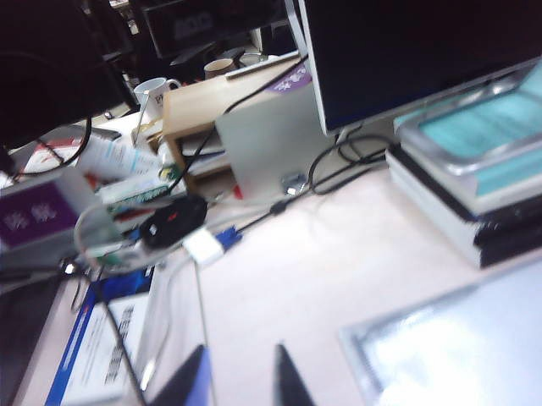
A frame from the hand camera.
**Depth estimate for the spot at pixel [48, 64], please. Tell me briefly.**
I'd say 53.0cm.

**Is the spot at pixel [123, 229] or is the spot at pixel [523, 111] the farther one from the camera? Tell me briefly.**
The farther one is the spot at pixel [123, 229].

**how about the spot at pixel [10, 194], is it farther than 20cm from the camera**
Yes

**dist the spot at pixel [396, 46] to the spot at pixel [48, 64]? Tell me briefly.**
Best guess: 46.0cm.

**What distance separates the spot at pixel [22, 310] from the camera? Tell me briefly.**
The depth is 52.8cm.

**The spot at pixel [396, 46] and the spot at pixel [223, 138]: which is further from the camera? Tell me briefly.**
The spot at pixel [223, 138] is the more distant one.

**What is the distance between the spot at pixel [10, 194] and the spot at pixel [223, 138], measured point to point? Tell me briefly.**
Best guess: 28.2cm.

